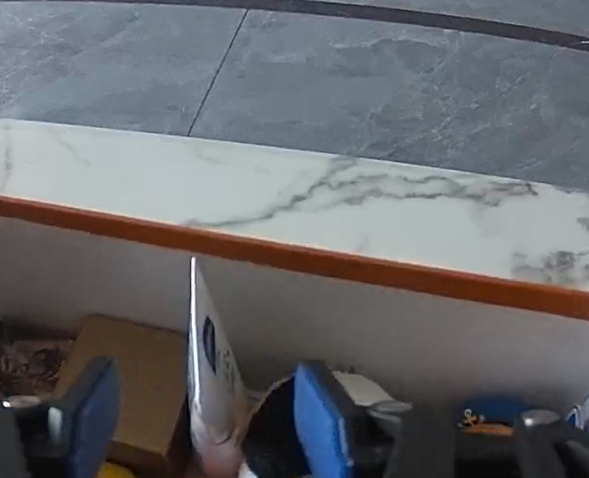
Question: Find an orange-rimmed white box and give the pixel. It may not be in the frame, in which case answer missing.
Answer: (290, 257)

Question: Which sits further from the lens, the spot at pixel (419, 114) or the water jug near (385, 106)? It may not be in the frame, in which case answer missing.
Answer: missing

